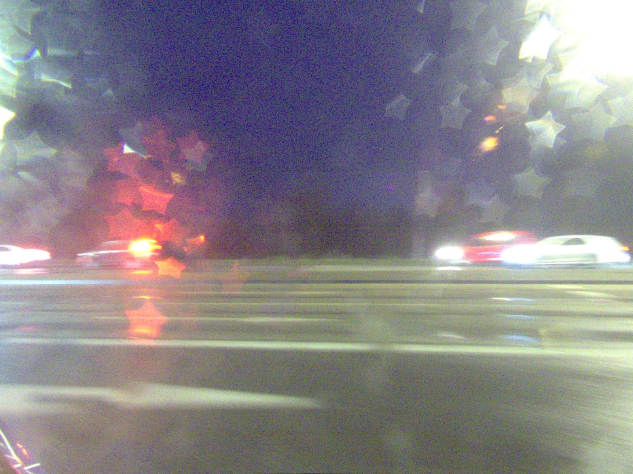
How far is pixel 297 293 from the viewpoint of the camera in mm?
9786

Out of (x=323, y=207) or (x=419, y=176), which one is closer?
(x=419, y=176)

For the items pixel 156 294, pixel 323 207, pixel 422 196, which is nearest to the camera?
pixel 156 294

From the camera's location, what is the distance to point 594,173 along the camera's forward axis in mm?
34862

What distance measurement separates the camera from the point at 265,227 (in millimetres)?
36339

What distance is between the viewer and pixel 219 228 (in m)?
73.8

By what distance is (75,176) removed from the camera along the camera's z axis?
37.9 meters

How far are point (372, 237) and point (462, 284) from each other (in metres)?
23.5

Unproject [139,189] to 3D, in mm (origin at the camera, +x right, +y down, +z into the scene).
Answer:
(-19123, -5021, 42411)

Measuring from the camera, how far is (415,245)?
109 ft

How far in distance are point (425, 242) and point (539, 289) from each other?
23.2 meters

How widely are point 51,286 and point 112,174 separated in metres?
30.3

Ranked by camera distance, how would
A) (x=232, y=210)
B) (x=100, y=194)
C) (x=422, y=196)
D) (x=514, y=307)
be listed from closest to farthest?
(x=514, y=307) < (x=422, y=196) < (x=100, y=194) < (x=232, y=210)

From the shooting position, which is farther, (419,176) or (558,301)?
(419,176)

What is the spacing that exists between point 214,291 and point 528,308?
290 inches

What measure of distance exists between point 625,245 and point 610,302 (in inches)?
456

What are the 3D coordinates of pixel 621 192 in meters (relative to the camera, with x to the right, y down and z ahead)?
(25.74, -3.67, 33.55)

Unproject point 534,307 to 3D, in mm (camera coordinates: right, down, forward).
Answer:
(4099, 1298, 7470)

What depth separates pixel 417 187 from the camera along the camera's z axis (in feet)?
91.6

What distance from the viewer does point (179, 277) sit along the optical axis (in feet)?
42.6

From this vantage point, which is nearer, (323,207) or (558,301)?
(558,301)

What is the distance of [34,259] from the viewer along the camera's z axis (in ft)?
79.9

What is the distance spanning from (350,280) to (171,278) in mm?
5793
